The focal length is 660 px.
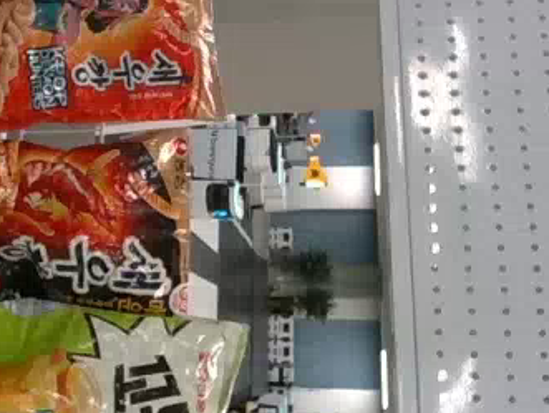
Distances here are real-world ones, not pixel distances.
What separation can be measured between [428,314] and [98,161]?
28.0 centimetres

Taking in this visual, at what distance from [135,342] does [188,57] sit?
23.8 cm

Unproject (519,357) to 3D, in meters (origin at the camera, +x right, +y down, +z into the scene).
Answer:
(0.182, 0.113, 0.518)

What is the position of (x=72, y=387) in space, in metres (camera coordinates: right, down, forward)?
(-0.140, 0.126, 0.445)

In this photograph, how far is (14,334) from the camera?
451mm

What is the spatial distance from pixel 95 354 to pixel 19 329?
0.057 m

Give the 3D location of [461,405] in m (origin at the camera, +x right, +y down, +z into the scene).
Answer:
(0.138, 0.148, 0.511)

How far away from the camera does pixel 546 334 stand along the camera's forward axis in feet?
1.711

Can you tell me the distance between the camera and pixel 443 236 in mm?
536

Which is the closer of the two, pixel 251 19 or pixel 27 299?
pixel 27 299

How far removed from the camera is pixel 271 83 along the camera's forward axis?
2.188 m

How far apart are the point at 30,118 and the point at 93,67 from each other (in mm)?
68

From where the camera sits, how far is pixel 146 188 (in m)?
0.494

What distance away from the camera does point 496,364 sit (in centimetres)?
51.7

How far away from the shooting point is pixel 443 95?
0.558 metres

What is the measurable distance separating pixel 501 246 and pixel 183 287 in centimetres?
25.1

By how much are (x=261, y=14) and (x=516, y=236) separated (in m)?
1.290

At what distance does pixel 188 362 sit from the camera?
487mm

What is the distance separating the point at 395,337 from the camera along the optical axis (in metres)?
0.521

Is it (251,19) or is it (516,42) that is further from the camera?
(251,19)
